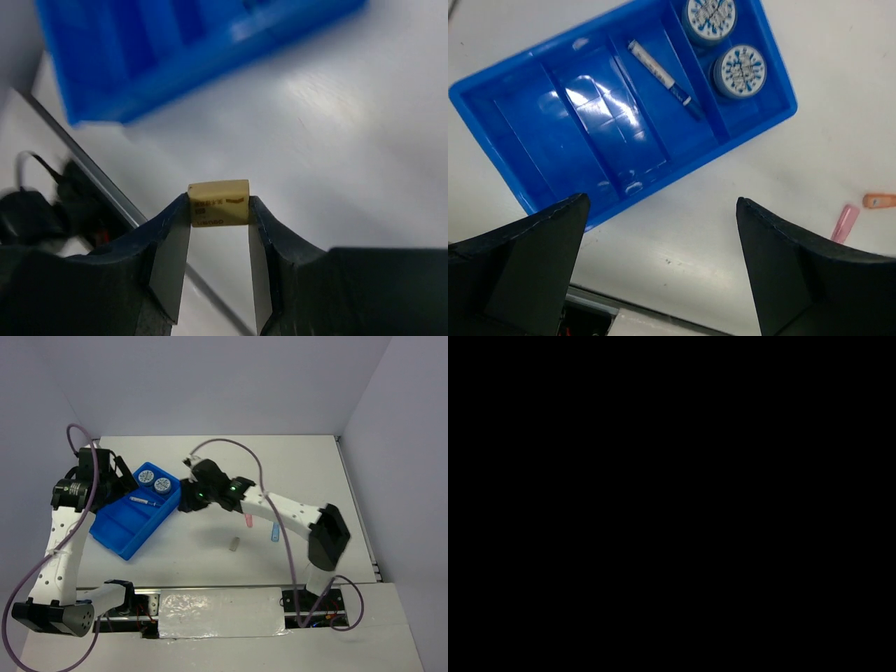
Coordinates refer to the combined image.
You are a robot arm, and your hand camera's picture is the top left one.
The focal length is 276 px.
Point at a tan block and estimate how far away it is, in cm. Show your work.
Location: (218, 203)
Endpoints: (190, 205), (248, 202)
Span in pixels = √((248 - 190)² + (205 - 202)²) = 58 px
Real span ≈ 2.9 cm
Distance = focal length × real span / span in pixels = 276 × 2.9 / 58 = 13.8 cm
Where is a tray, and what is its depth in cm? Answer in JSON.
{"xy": [203, 63], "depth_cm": 25.3}
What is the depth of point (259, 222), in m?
0.101
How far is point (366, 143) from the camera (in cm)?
26.7
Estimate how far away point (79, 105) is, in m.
0.338
